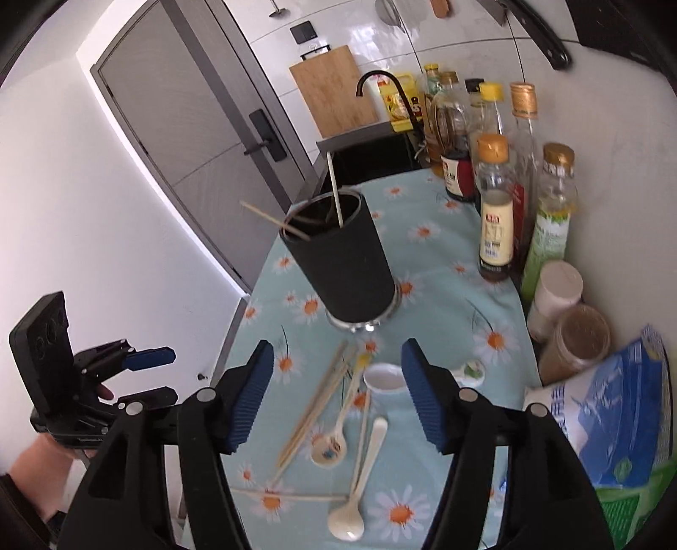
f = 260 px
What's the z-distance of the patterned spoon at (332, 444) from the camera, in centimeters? approximately 26.2 centimeters
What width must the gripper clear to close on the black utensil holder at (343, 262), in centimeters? approximately 10.0 centimeters
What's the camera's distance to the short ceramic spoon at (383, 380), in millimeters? approximately 283 millimeters
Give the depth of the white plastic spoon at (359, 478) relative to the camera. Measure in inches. approximately 8.8 inches
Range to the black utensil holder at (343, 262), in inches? approximately 11.1 inches
